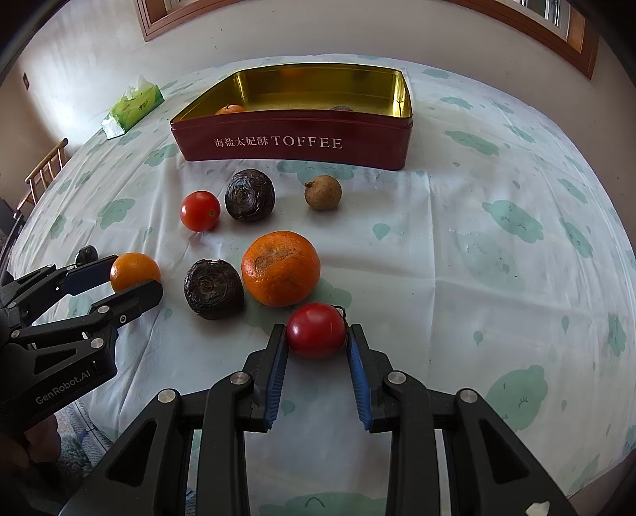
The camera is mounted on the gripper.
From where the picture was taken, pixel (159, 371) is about 12.1 cm away.
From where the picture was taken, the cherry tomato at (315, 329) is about 10.7 cm away.
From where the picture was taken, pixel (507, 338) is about 11.6 cm away.
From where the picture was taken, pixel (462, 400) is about 6.3 cm away.
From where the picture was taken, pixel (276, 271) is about 11.6 cm away.
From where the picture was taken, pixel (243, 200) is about 15.9 cm away.
